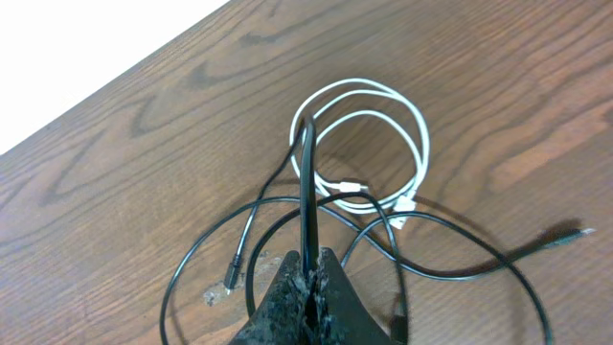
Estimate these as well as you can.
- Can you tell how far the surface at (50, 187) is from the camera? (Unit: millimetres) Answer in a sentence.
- The surface at (50, 187) lies at roughly 378 millimetres from the camera.
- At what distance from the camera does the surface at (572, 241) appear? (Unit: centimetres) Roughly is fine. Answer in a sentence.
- The surface at (572, 241) sits 23 centimetres from the camera.
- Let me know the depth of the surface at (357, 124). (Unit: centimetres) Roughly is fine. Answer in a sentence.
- From where the picture was taken, the surface at (357, 124) is about 30 centimetres away.
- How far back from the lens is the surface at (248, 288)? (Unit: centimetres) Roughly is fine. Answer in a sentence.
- From the viewpoint of this photo, the surface at (248, 288) is 28 centimetres away.
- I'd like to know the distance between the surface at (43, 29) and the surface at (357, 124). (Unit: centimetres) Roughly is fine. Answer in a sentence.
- The direct distance between the surface at (43, 29) and the surface at (357, 124) works out to 33 centimetres.
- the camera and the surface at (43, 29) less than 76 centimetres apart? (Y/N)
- Y
